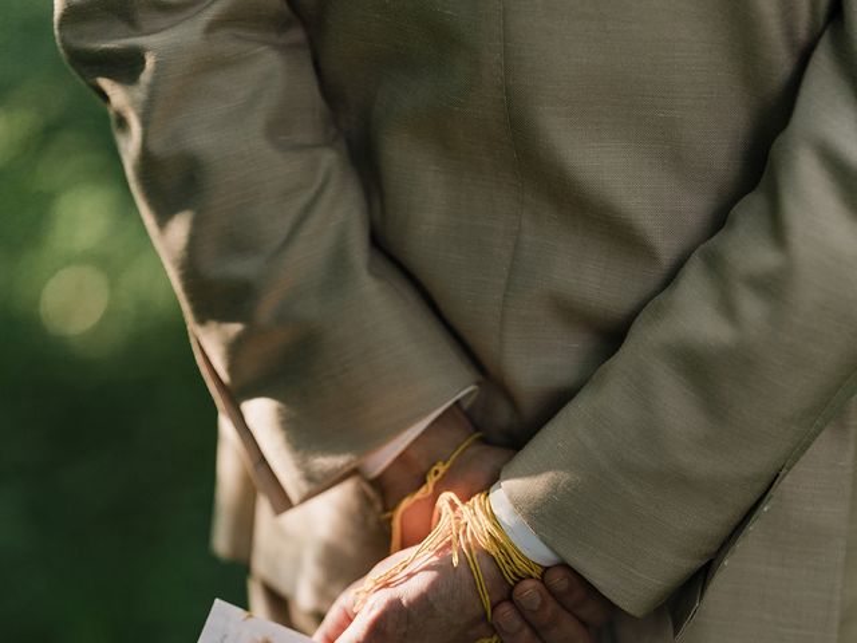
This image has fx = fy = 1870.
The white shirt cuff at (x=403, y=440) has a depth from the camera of one hundred two centimetres.
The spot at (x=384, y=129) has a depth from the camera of one hundred centimetres.
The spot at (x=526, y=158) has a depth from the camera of ninety-seven centimetres.
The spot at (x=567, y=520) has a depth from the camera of ninety-five centimetres.
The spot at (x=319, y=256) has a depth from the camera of one hundred centimetres.
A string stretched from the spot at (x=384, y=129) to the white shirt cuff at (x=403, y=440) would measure seventeen centimetres.
